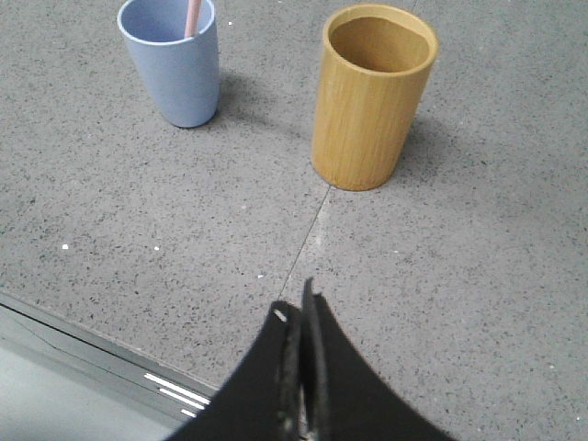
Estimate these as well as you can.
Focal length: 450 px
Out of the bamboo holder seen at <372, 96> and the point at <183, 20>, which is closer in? bamboo holder seen at <372, 96>
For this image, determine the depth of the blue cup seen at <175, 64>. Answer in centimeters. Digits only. 36.4
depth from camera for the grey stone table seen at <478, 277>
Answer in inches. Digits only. 14.3
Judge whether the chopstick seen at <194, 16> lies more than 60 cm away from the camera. no
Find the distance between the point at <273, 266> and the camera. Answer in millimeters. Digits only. 363
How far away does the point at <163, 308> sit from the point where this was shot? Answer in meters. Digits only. 0.342
